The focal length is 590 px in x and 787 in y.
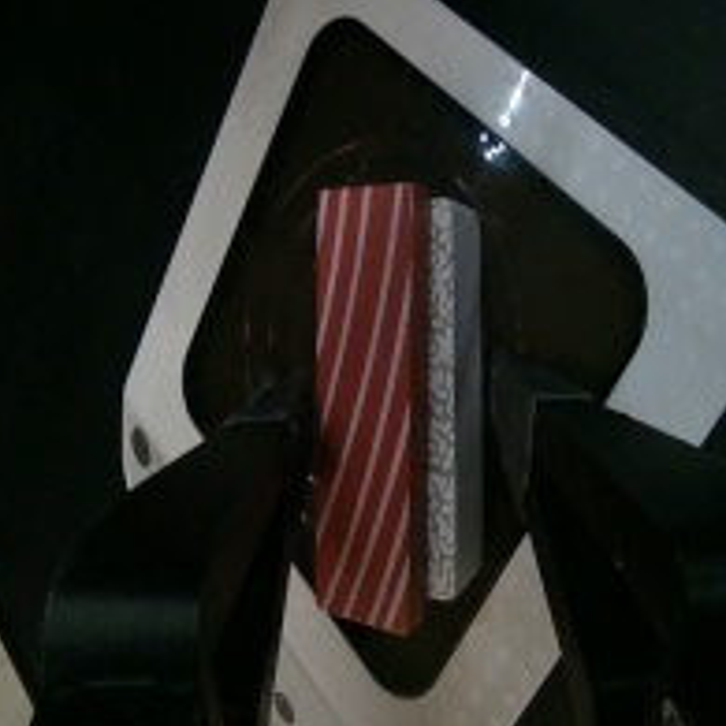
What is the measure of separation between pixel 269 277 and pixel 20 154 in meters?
0.20

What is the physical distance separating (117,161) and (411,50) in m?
0.17

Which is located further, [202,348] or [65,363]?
[65,363]

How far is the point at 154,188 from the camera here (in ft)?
0.86

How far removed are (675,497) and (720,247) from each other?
7.0cm

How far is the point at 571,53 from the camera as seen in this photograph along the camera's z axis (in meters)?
0.17

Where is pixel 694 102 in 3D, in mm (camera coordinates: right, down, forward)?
(90, -53, 153)

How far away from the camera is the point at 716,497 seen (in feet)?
0.26

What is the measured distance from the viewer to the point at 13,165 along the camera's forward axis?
0.32 meters

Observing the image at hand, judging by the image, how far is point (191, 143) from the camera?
0.817 feet

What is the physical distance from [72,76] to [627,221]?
0.27 m

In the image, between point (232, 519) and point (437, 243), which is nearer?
point (232, 519)

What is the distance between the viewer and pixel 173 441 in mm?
220

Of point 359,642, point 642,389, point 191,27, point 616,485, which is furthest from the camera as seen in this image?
point 191,27

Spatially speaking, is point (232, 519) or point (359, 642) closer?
point (232, 519)

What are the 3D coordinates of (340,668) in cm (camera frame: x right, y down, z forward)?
(-0.7, 7.1, 18.6)

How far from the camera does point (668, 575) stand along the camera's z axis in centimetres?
7.5

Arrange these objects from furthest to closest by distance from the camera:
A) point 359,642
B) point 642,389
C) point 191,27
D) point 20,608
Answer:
point 20,608
point 191,27
point 359,642
point 642,389

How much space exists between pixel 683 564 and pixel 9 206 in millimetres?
352

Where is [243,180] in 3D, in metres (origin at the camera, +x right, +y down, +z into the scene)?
(-0.042, -0.048, 0.205)

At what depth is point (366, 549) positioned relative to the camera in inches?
5.57

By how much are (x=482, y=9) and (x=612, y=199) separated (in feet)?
0.24

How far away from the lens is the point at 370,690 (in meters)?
0.18
